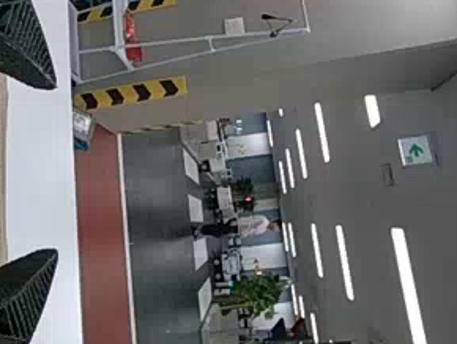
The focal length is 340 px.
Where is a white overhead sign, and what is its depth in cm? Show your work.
Pixel: (415, 145)
Endpoints: (400, 153), (431, 148)
Apparent span = sqrt((431 - 400)**2 + (153 - 148)**2) = 31 px
Actual span ~ 24.5 cm
Distance from the camera = focal length * actual span / apparent span = 340 * 24.5 / 31 = 268.7 cm
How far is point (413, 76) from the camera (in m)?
2.444
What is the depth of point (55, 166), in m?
0.519
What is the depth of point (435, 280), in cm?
307.4
